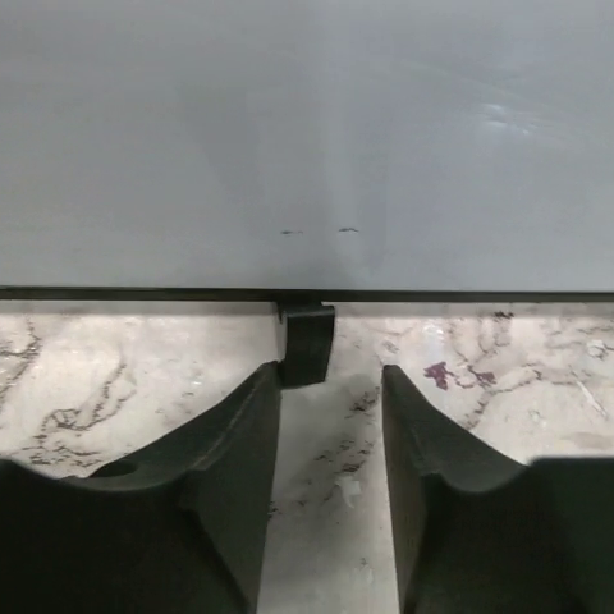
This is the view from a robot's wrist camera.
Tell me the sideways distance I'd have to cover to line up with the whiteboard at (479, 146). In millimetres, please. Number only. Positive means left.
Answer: -33
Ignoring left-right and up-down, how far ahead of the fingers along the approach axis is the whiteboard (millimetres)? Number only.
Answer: 11
